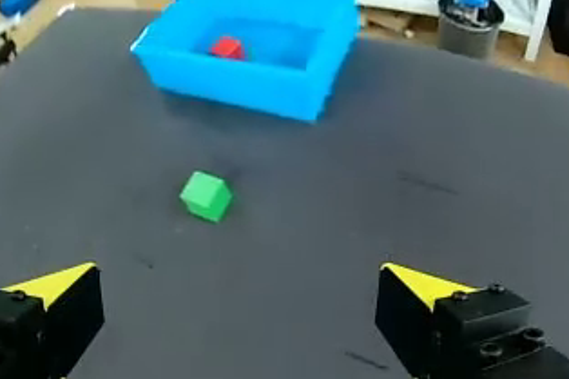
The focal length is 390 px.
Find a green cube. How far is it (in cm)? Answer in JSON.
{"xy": [207, 194], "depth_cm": 32.6}
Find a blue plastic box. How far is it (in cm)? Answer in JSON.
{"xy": [296, 26], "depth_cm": 48.8}
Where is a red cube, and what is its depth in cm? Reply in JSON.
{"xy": [223, 44], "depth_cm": 45.1}
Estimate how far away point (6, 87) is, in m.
0.59
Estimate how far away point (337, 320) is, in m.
0.26
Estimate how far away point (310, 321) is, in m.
0.27
